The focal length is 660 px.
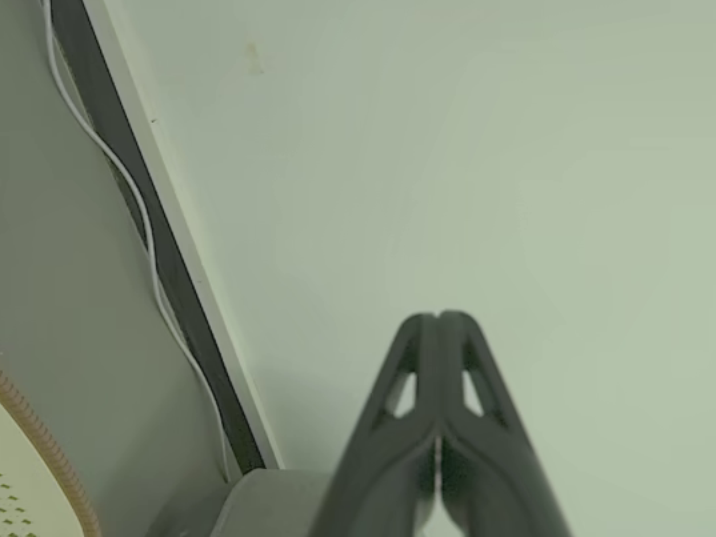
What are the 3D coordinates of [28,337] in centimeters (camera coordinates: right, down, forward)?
(-28.2, 6.0, 57.9)

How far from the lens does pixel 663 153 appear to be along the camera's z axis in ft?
1.83

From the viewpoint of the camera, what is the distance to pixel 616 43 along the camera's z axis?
1.704ft

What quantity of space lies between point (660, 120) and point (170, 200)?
1.574 feet

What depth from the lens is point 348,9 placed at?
1.830 feet

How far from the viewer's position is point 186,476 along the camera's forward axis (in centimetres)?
78.4

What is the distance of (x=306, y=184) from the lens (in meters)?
0.66

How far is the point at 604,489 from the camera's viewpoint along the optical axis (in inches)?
31.48

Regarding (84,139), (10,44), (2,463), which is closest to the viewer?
(2,463)

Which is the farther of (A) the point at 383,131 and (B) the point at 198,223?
(B) the point at 198,223

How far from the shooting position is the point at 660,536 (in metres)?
0.82

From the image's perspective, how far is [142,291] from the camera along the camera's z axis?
72.6 cm

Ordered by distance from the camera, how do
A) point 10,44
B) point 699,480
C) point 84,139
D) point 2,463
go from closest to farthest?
point 2,463 < point 10,44 < point 84,139 < point 699,480

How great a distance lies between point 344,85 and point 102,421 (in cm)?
40.1

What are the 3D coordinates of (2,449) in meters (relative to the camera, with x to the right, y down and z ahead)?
(-0.223, 0.114, 0.419)

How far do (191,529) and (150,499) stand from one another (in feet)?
0.20

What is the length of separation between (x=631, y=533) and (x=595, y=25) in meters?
0.66

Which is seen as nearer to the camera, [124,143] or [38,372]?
[38,372]

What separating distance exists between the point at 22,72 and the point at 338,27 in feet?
0.90

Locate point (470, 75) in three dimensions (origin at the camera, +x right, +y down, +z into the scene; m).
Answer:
(0.097, -0.166, 0.563)

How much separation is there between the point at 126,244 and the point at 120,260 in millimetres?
19

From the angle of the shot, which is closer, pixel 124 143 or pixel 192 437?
pixel 124 143

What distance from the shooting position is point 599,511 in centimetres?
82.3
